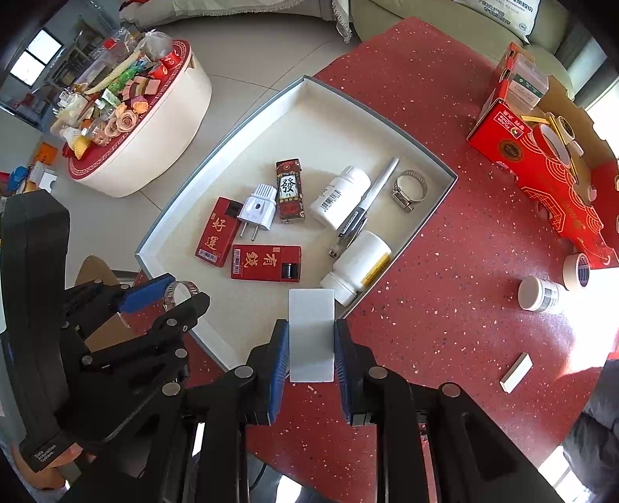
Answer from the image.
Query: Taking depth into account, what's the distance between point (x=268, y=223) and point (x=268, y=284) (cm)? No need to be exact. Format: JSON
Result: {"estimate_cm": 6}
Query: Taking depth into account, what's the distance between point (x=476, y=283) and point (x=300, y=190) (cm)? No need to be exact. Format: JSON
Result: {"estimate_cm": 21}
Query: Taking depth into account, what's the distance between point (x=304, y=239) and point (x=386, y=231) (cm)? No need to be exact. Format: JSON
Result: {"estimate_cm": 8}
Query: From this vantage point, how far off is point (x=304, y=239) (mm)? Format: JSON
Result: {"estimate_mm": 238}
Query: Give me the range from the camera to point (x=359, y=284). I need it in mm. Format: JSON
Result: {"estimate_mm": 195}
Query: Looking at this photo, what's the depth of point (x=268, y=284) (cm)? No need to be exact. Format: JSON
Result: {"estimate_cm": 24}
